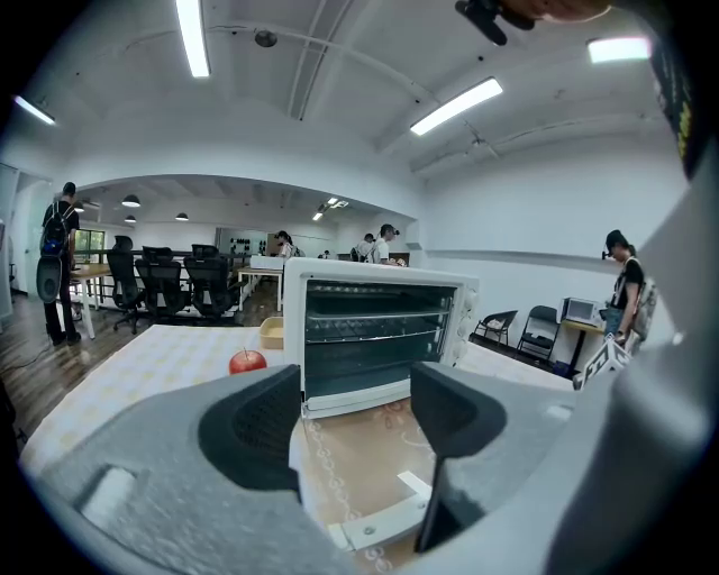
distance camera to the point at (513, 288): 201 cm.
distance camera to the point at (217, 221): 358 cm.
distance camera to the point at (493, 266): 229 cm.
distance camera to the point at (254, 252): 428 cm.
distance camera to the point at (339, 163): 257 cm.
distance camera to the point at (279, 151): 210 cm.
